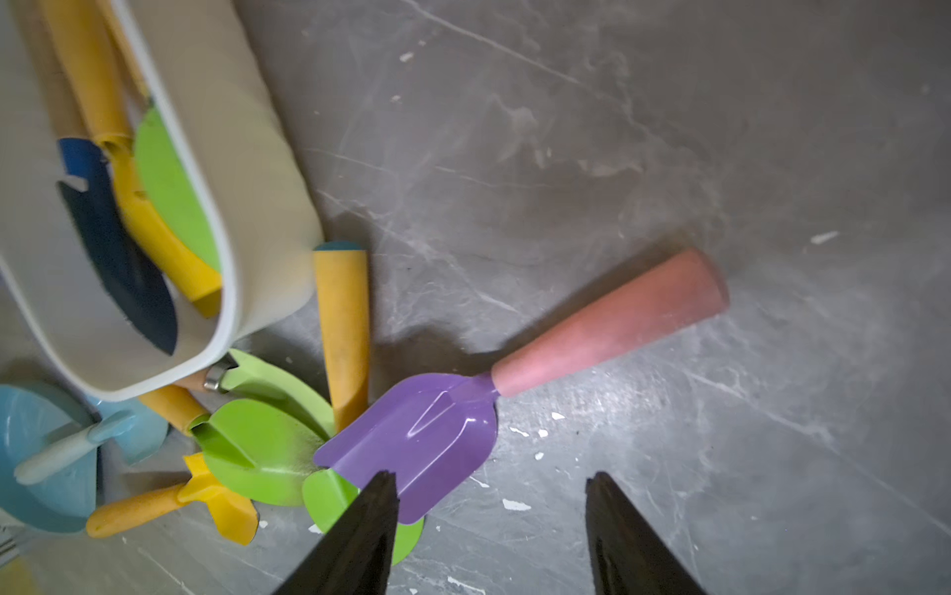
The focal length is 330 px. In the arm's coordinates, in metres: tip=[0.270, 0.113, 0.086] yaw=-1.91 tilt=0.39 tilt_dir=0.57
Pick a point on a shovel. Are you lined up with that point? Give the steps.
Shovel: at (424, 435)
Going straight down, the gripper lands at: (531, 383)
Error right in the image: about -0.054 m
Error up in the image: about -0.035 m
Image right, in the arm's axes = (cos(yaw), sin(yaw)) = (cos(-1.91), sin(-1.91)) = (-0.333, -0.943)
Image up, in the arm's axes = (-sin(yaw), cos(yaw)) = (0.943, -0.333)
Move = error right * image right + error up * image up = -0.054 * (-0.333, -0.943) + (-0.035) * (0.943, -0.333) = (-0.015, 0.063) m
New position = tip + move = (0.270, 0.113) + (-0.015, 0.063) = (0.255, 0.176) m
Distance to move = sqrt((-0.015)^2 + 0.063^2) = 0.065 m
Lined up (within 0.02 m)? 0.065 >= 0.02, so no
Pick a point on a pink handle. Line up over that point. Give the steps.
Pink handle: at (678, 294)
Going straight down, the gripper lands at: (531, 383)
Error right in the image: about 0.054 m
Error up in the image: about 0.045 m
Image right, in the arm's axes = (cos(yaw), sin(yaw)) = (cos(-1.91), sin(-1.91)) = (-0.333, -0.943)
Image up, in the arm's axes = (-sin(yaw), cos(yaw)) = (0.943, -0.333)
Move = error right * image right + error up * image up = 0.054 * (-0.333, -0.943) + 0.045 * (0.943, -0.333) = (0.024, -0.066) m
New position = tip + move = (0.270, 0.113) + (0.024, -0.066) = (0.294, 0.047) m
Distance to move = sqrt(0.024^2 + (-0.066)^2) = 0.070 m
Lined up to begin with (within 0.02 m)? 0.070 >= 0.02, so no
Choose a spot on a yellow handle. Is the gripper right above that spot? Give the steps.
Yellow handle: at (338, 257)
Going straight down, the gripper lands at: (531, 383)
Error right in the image: about -0.095 m
Error up in the image: about 0.051 m
Image right, in the arm's axes = (cos(yaw), sin(yaw)) = (cos(-1.91), sin(-1.91)) = (-0.333, -0.943)
Image up, in the arm's axes = (-sin(yaw), cos(yaw)) = (0.943, -0.333)
Move = error right * image right + error up * image up = -0.095 * (-0.333, -0.943) + 0.051 * (0.943, -0.333) = (0.080, 0.073) m
New position = tip + move = (0.270, 0.113) + (0.080, 0.073) = (0.350, 0.186) m
Distance to move = sqrt(0.080^2 + 0.073^2) = 0.108 m
Lined up (within 0.02 m)? 0.108 >= 0.02, so no
